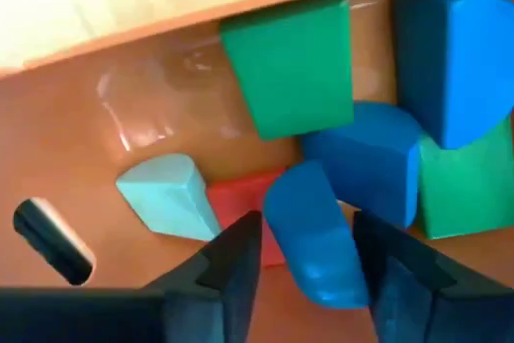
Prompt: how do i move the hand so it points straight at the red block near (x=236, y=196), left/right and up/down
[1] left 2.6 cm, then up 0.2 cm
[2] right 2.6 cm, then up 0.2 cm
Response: [1]

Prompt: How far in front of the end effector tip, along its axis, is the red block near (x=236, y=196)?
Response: 1.6 cm

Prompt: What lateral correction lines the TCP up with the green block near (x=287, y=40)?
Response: left 0.8 cm

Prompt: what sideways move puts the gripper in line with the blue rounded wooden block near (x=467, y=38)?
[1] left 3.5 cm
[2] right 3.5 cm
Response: [2]

